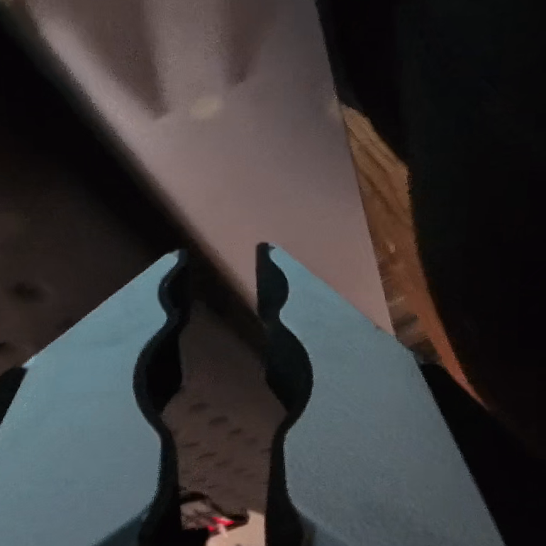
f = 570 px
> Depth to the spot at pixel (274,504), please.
roughly 72 millimeters
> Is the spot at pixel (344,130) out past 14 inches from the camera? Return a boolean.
false
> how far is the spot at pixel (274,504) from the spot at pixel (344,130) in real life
roughly 131 millimeters
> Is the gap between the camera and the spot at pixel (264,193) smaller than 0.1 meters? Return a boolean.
false
